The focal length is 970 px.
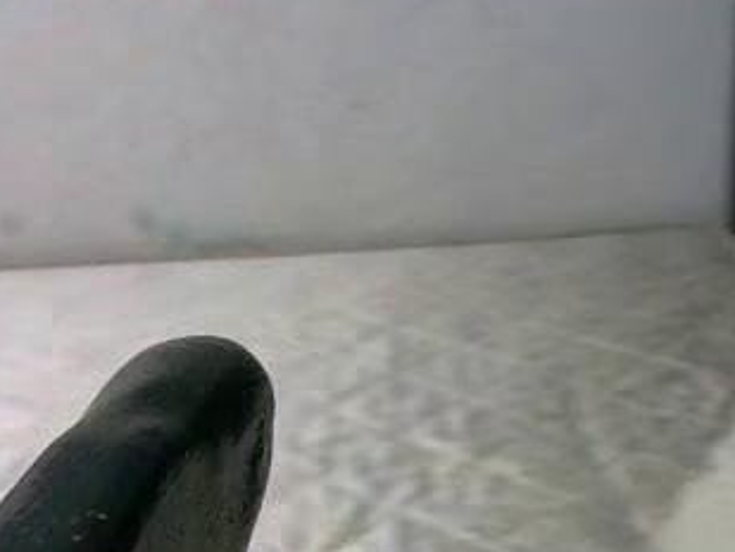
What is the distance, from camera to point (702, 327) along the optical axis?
103.0 centimetres

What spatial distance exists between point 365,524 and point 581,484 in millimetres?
181

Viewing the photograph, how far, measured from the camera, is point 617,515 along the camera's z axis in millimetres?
733

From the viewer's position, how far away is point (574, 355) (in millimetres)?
998

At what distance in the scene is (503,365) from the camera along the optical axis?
99.5 cm

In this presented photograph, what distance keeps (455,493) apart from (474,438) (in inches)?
3.46

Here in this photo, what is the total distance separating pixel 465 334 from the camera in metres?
1.073

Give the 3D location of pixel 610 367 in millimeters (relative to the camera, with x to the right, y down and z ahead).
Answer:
(249, 94, 967)

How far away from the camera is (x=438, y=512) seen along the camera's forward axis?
762 mm

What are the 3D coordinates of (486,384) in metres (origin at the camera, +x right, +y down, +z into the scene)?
(0.119, 0.109, 0.959)

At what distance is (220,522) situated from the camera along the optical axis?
0.299 ft

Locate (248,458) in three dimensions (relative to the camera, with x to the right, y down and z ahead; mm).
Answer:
(-12, 18, 98)

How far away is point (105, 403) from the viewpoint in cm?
8.8

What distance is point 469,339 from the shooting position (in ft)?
3.474
